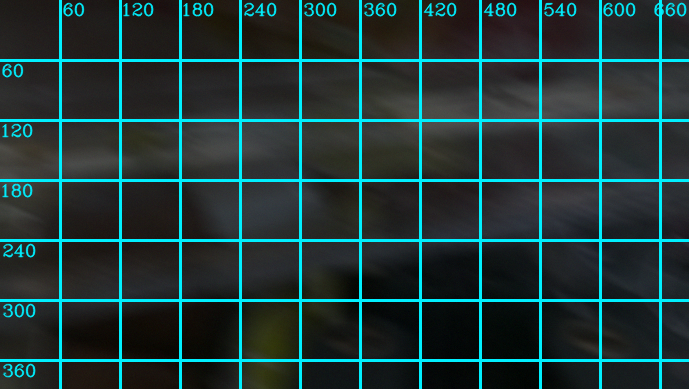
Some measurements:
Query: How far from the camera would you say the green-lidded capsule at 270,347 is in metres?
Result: In this image, the depth of the green-lidded capsule at 270,347 is roughly 0.156 m.
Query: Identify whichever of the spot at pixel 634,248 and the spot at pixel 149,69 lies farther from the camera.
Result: Given the spot at pixel 634,248 and the spot at pixel 149,69, the farther one from the lens is the spot at pixel 634,248.
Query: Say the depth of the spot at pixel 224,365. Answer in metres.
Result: The spot at pixel 224,365 has a depth from the camera of 0.173 m.
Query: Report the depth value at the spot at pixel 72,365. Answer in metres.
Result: From the lens, the spot at pixel 72,365 is about 0.143 m away.
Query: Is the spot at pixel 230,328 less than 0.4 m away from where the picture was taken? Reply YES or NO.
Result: YES
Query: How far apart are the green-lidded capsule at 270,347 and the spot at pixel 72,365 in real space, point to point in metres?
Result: distance from the green-lidded capsule at 270,347 to the spot at pixel 72,365 is roughly 0.042 m
